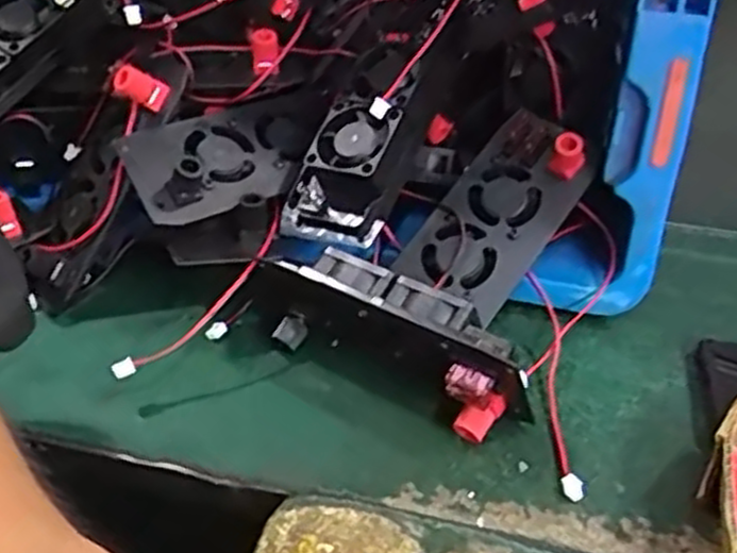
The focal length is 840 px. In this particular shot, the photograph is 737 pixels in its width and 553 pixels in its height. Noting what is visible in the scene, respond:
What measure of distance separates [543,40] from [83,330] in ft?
0.90

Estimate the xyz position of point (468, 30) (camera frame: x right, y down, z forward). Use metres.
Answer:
(0.050, -0.122, 0.413)

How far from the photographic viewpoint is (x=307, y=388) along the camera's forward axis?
0.39 m

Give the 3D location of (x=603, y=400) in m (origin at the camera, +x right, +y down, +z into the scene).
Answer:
(0.107, 0.057, 0.378)

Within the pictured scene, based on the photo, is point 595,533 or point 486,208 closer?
point 595,533

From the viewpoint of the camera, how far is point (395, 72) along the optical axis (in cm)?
42.0

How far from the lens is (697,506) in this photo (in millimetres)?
322

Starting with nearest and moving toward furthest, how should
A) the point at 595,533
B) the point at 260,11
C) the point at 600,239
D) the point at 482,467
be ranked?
the point at 595,533 < the point at 482,467 < the point at 600,239 < the point at 260,11

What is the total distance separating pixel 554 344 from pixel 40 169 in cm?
30.4

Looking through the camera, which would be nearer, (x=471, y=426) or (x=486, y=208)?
(x=471, y=426)

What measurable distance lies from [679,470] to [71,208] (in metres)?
0.33

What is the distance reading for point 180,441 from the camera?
35.7 centimetres

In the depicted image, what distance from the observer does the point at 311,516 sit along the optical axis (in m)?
0.32

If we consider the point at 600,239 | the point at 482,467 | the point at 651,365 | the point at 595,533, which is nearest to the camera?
the point at 595,533

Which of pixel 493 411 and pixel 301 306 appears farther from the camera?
pixel 301 306

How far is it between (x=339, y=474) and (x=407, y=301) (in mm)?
78

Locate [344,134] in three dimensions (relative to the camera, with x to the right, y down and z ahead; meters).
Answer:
(-0.012, -0.071, 0.419)

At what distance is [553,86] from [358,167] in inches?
4.62

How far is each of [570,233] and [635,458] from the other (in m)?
0.15

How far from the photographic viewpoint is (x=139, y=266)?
0.47m

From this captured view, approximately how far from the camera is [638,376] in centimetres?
39.3

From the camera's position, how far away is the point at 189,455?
35.1 centimetres

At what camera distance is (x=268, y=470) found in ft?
1.13
